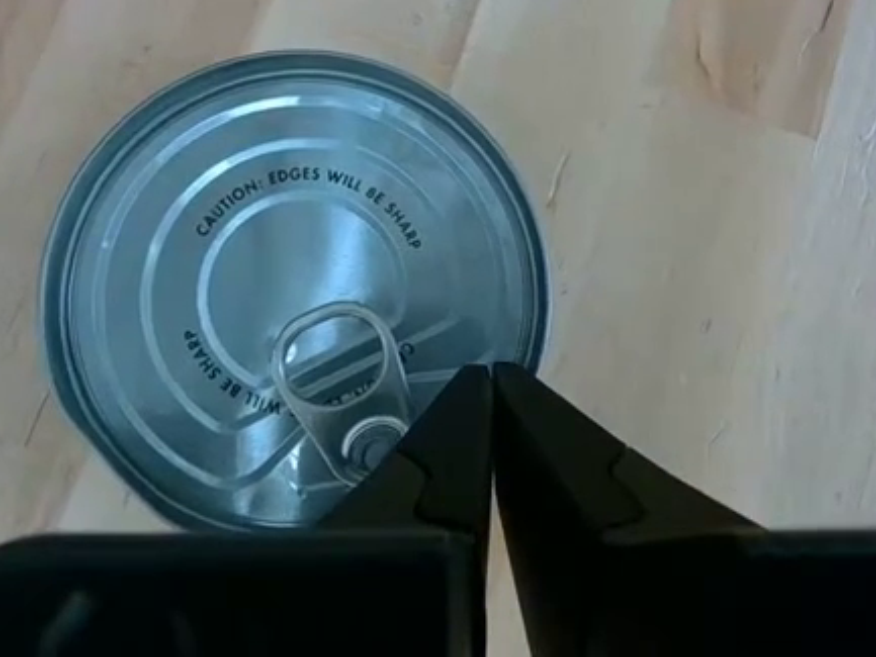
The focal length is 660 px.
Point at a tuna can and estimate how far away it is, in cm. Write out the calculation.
Position in the image: (294, 245)
Edge pixels: (74, 419), (484, 134)
Apparent span = √((484 - 74)² + (419 - 134)²) = 499 px
Physical span ≈ 9.9 cm
Depth = focal length × physical span / apparent span = 660 × 9.9 / 499 = 13.1 cm
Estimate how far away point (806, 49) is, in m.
0.158
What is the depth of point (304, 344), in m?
0.130
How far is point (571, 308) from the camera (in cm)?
14.6
